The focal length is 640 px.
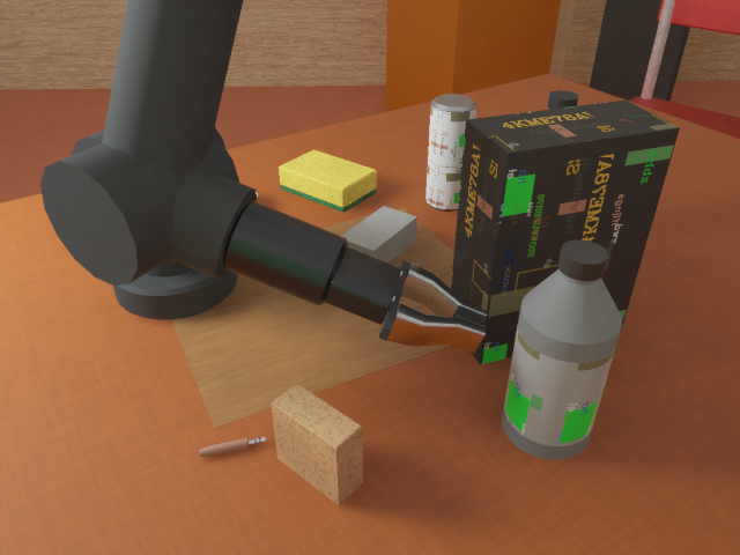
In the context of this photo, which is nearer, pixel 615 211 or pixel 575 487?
pixel 575 487

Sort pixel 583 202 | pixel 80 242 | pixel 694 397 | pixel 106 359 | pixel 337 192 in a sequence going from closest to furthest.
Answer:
pixel 80 242 < pixel 583 202 < pixel 694 397 < pixel 106 359 < pixel 337 192

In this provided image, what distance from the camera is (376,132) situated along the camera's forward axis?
1007 mm

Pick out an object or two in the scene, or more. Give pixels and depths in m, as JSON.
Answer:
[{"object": "box", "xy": [554, 202], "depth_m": 0.486}, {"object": "block", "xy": [383, 234], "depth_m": 0.687}, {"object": "plug", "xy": [229, 446], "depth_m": 0.478}, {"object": "can", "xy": [446, 149], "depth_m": 0.744}]

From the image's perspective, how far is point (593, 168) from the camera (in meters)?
0.480

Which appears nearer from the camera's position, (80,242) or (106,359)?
(80,242)

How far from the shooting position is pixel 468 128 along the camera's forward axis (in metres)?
0.496

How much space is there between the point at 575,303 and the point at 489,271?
0.348 feet

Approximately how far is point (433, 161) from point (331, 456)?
44.3 cm

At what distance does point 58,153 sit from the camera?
2.515m

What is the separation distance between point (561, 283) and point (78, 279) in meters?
0.500

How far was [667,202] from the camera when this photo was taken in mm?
815

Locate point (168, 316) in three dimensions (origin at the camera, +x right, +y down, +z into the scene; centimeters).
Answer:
(-19.1, 3.7, 60.8)

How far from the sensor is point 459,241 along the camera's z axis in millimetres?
552

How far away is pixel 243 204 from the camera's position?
447 millimetres

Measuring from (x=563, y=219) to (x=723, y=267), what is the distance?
307 mm

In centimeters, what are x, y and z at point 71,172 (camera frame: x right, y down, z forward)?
(-18.9, -6.6, 40.9)

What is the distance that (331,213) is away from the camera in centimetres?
78.9
